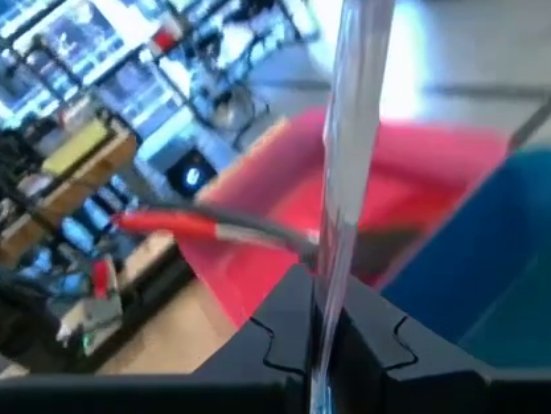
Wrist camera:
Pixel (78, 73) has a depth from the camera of 3.58 m.
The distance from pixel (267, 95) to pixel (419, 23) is 1.36 m.
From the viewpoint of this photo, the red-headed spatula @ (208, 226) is 0.39 m away.
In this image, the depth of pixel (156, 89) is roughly 3.74 m.
